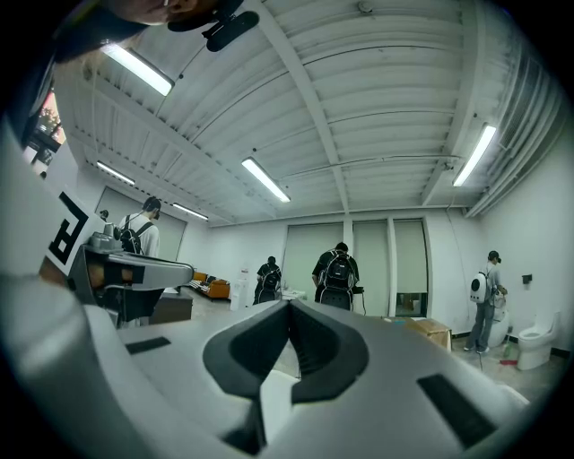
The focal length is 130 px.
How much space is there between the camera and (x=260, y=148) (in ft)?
6.00

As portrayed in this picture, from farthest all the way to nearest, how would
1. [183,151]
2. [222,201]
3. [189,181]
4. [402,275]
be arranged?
[222,201] > [189,181] > [402,275] > [183,151]

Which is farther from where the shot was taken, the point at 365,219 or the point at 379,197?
the point at 365,219

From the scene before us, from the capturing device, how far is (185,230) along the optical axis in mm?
4444

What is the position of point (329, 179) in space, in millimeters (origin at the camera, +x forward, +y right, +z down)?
(2343, 766, -1032)

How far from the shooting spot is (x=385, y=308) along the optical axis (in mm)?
2255

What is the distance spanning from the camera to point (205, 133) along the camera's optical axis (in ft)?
5.04

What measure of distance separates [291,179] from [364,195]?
5.231 feet

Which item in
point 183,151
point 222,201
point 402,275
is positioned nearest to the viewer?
point 183,151

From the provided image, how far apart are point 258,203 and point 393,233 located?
3148 mm

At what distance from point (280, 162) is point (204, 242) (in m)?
4.76

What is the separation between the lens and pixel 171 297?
3.540 feet

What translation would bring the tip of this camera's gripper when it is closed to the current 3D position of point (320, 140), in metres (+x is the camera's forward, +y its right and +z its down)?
(1.484, 0.446, -1.346)

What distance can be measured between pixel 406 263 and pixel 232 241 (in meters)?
5.14

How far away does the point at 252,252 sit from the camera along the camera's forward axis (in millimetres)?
4127

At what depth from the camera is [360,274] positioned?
2.73 meters

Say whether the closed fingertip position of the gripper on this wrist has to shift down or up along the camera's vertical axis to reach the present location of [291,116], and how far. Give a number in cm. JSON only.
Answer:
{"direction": "up", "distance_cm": 148.0}

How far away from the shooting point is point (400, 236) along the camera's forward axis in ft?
8.26

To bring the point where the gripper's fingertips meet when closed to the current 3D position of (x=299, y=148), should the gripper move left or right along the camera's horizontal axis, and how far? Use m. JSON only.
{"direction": "right", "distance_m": 0.166}

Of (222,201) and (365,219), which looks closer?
(365,219)

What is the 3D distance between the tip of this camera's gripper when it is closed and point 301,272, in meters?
3.39

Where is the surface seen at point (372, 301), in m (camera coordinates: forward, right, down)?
(2.434, 1.790, 1.408)

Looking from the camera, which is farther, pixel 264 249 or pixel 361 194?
pixel 264 249

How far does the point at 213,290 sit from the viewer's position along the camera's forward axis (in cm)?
364.4

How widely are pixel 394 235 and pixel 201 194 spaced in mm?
4915

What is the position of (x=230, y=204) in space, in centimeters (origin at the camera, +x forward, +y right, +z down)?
(380.0, -173.7, -91.2)

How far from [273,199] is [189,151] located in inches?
81.18
